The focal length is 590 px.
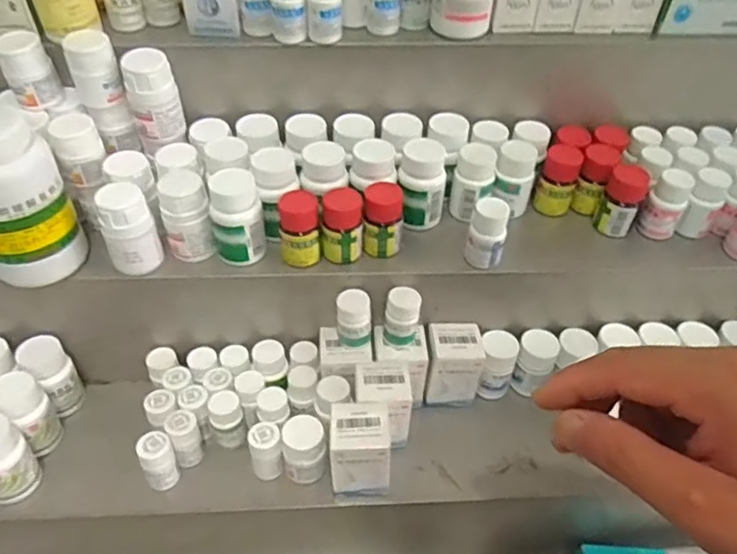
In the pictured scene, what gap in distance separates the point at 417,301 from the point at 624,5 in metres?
0.280

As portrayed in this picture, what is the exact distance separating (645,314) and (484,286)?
141mm

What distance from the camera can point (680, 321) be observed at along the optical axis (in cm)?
51.4

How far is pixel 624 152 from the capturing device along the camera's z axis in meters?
0.517

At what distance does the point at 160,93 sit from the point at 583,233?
1.176 feet

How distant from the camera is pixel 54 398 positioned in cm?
47.9

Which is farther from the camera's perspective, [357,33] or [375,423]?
[357,33]

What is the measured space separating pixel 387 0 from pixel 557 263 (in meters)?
0.258

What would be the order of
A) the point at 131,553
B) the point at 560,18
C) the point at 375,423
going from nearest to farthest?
the point at 375,423
the point at 560,18
the point at 131,553

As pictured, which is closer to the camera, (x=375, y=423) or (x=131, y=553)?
(x=375, y=423)

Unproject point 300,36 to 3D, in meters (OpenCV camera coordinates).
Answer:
(-0.051, -0.181, 0.448)

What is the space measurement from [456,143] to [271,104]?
0.514 ft

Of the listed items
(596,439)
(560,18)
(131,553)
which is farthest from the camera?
(131,553)

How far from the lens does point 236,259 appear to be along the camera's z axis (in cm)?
45.5

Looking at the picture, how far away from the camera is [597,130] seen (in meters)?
0.522

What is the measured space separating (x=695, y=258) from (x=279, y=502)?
1.301 feet

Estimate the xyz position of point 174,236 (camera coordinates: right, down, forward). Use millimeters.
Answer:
(-146, -31, 447)

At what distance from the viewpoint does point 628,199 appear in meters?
0.475

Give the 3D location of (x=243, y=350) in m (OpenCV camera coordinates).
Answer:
(-0.106, 0.062, 0.500)

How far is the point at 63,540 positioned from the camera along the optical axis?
497mm

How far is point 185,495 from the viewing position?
0.461 m

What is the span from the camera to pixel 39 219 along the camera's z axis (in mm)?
402

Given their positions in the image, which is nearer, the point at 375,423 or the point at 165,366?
the point at 375,423
